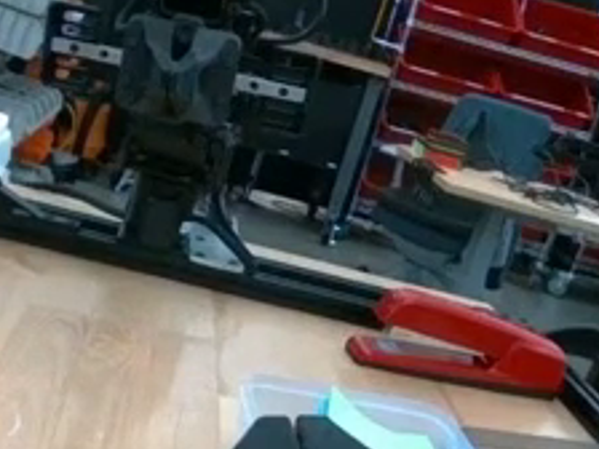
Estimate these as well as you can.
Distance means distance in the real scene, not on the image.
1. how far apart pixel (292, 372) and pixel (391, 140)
3.34 meters
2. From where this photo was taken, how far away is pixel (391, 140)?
3.91 meters
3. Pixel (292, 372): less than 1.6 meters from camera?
Yes
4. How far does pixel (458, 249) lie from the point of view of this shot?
3.24 meters
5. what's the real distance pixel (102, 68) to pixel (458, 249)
2.76 meters
